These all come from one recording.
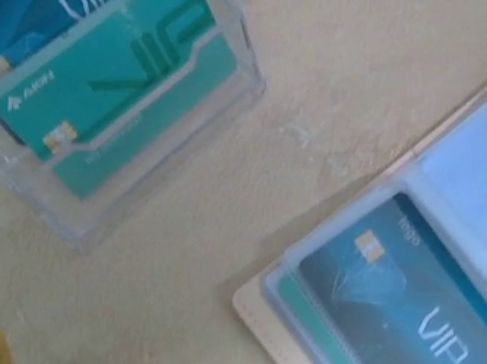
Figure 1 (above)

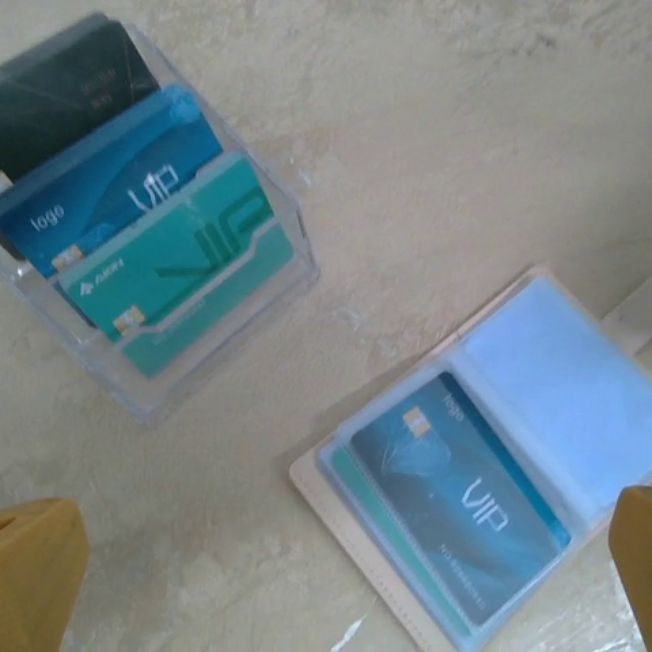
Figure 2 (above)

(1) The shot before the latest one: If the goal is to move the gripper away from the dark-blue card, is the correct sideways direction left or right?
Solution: Left
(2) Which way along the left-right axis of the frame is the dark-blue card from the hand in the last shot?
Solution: Right
